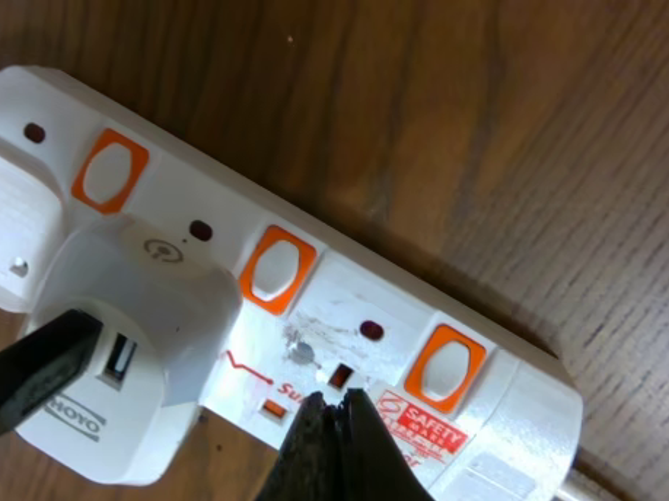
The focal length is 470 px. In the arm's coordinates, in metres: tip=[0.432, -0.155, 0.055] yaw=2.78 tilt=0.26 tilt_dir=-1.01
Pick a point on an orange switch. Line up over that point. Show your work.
Orange switch: pixel (443, 373)
Where the gripper would land: (350, 346)
Offset right in the picture ~ 0.025 m
Offset up in the picture ~ -0.007 m
Picture right, in the arm's axes = (cos(yaw), sin(yaw)) = (cos(2.78), sin(2.78)) = (-0.935, 0.354)
Picture up, in the arm's axes = (-sin(yaw), cos(yaw)) = (-0.354, -0.935)
Move = offset right * picture right + offset up * picture up = 0.025 * (-0.935, 0.354) + (-0.007) * (-0.354, -0.935) = (-0.021, 0.015) m
Goal = tip + move = (0.432, -0.155) + (-0.021, 0.015) = (0.411, -0.140) m
Length of the move = sqrt((-0.021)**2 + 0.015**2) = 0.026 m
Already lined up (within 0.02 m)? 0.026 >= 0.02, so no
